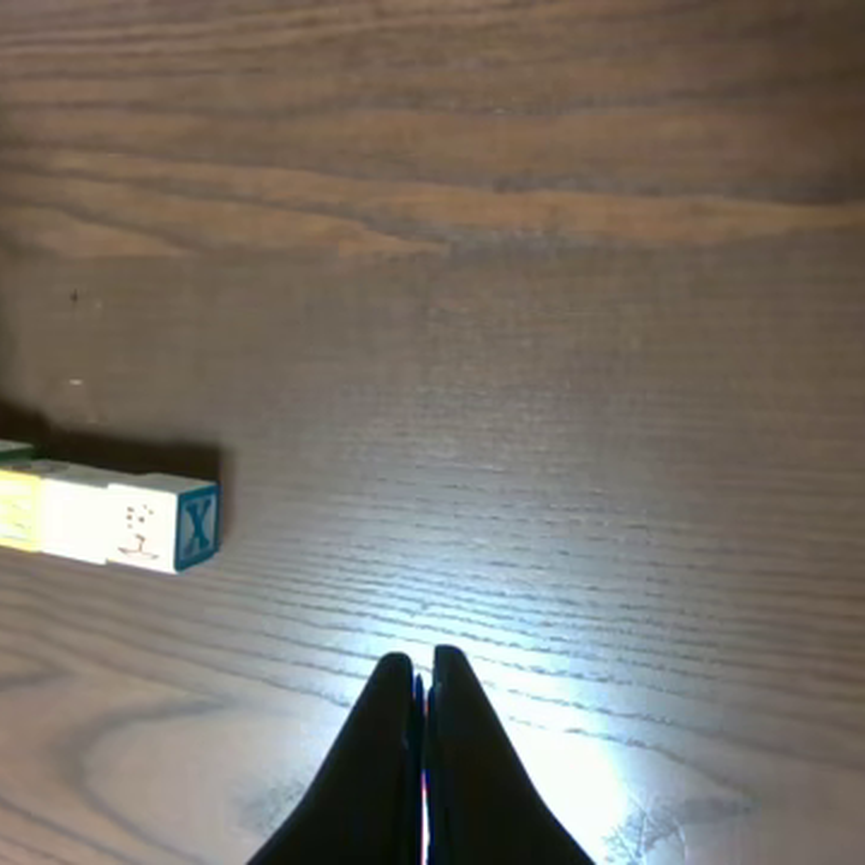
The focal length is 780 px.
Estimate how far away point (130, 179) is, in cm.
31.2
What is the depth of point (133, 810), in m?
0.335
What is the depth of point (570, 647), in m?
0.271
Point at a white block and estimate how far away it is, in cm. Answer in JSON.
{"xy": [162, 503], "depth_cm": 28.4}
